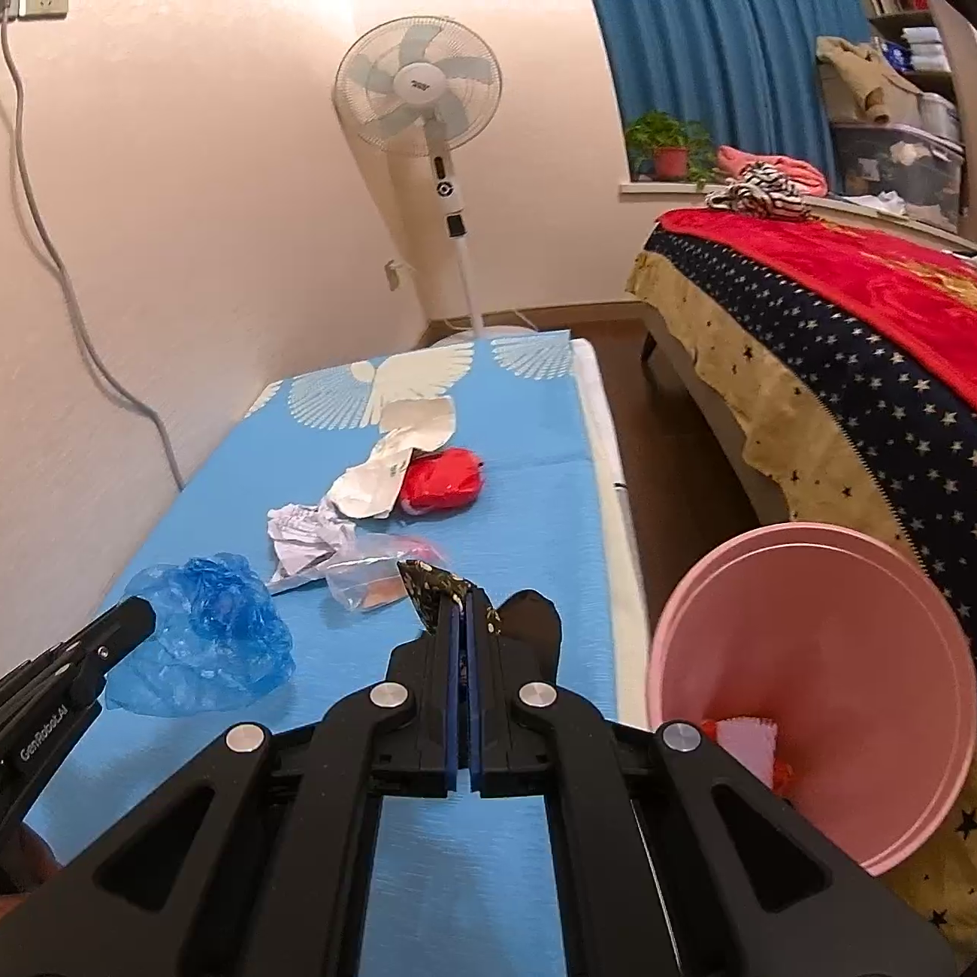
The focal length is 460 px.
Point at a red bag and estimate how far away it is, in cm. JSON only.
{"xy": [446, 482], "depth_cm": 35.6}
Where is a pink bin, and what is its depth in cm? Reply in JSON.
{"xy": [837, 594], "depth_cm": 26.4}
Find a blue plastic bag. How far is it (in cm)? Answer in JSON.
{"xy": [206, 639], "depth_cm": 19.3}
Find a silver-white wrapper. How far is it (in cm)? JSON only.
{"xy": [386, 474], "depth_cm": 37.7}
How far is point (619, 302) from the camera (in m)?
1.481
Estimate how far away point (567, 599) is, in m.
0.266
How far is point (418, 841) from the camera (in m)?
0.174
